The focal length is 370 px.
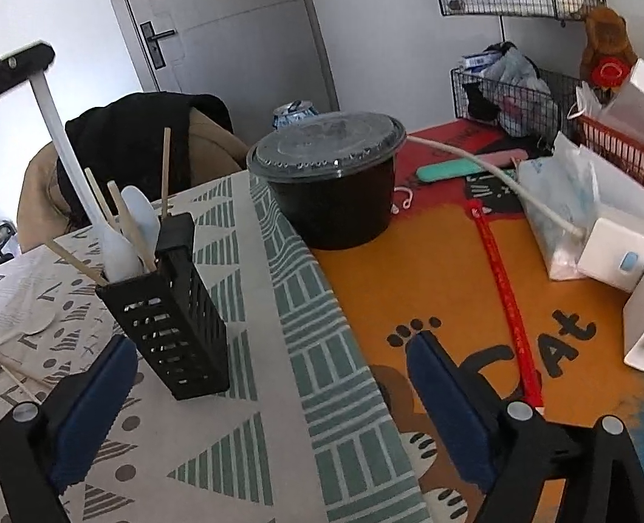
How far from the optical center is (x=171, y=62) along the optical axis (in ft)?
4.652

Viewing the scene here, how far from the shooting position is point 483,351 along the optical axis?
10.36 inches

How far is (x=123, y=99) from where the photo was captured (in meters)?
0.615

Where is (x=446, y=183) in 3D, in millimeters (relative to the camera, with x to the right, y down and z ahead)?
(162, -97, 454)

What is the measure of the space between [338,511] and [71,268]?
475 mm

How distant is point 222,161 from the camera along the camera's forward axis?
0.627 m

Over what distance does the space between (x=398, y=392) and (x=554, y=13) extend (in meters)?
0.453

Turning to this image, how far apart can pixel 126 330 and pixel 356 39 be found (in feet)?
4.491

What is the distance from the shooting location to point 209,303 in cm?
28.9

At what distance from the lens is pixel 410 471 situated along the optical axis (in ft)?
0.617

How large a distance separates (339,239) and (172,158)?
38.3 centimetres

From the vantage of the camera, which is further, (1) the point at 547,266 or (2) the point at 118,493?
(1) the point at 547,266

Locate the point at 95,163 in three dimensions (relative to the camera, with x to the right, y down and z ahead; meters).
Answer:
(-0.409, -0.175, 0.571)

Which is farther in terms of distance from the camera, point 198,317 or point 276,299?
point 276,299

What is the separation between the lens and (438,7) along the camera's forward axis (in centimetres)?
71.9

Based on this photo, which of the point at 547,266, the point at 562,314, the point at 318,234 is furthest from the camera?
the point at 318,234

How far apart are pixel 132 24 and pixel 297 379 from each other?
1.702 m

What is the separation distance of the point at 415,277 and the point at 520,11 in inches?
15.10

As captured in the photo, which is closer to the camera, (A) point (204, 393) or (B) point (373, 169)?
(A) point (204, 393)

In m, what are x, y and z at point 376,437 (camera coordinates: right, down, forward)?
(0.036, 0.109, 0.212)

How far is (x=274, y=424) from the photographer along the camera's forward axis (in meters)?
0.240

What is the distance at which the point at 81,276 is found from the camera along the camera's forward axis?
43.1 cm

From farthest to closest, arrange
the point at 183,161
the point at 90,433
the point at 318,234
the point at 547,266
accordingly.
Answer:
the point at 183,161, the point at 318,234, the point at 547,266, the point at 90,433
